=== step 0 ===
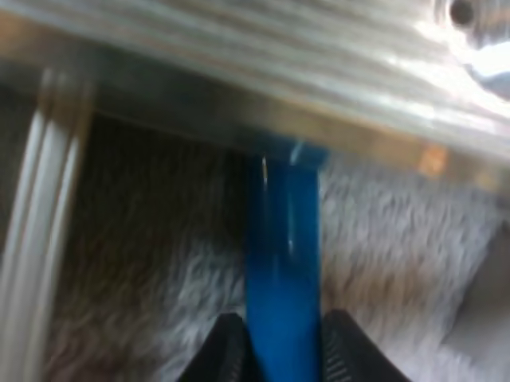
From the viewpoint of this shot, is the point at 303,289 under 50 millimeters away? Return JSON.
{"value": false}

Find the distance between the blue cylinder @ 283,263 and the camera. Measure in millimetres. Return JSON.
{"value_mm": 93}

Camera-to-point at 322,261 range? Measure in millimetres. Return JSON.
{"value_mm": 129}

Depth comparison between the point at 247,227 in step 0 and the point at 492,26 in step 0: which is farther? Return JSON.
{"value": "point at 247,227 in step 0"}

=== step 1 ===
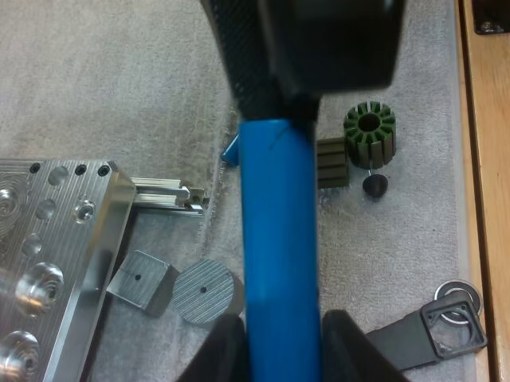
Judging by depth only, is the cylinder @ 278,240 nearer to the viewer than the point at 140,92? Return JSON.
{"value": true}

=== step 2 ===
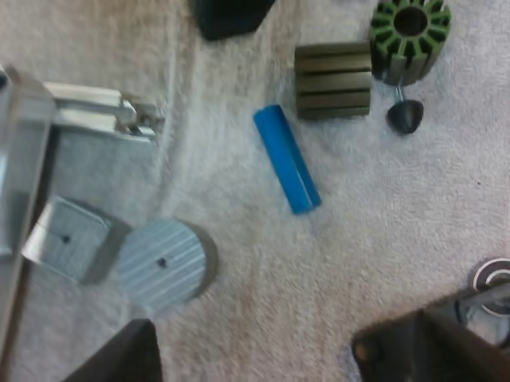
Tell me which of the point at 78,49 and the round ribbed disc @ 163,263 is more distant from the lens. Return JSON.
{"value": "point at 78,49"}

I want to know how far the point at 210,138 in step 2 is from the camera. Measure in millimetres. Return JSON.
{"value_mm": 298}

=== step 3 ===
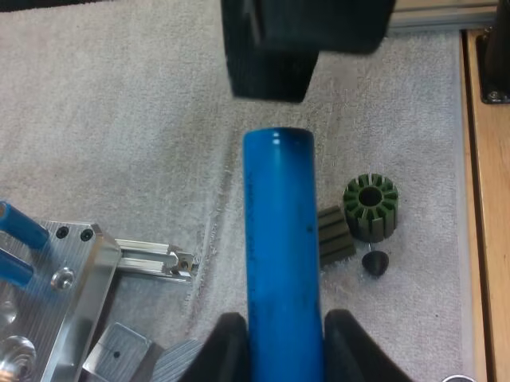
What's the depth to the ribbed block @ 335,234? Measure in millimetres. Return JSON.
{"value_mm": 354}

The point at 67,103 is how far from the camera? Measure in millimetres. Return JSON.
{"value_mm": 534}

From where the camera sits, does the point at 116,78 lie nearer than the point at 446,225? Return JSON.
{"value": false}

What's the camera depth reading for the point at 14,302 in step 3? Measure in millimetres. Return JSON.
{"value_mm": 361}

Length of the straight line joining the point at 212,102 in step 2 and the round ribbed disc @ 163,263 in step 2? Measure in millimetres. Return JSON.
{"value_mm": 105}

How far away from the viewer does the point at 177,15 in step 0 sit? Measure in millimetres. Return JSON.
{"value_mm": 57}

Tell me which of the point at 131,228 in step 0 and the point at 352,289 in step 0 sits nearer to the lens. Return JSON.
{"value": "point at 131,228 in step 0"}

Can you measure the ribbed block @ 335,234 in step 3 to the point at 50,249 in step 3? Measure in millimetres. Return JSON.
{"value_mm": 218}

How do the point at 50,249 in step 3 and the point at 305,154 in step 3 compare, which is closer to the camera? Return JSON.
{"value": "point at 305,154 in step 3"}

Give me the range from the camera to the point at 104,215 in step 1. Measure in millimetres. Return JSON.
{"value_mm": 389}

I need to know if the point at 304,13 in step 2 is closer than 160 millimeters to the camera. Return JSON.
{"value": false}

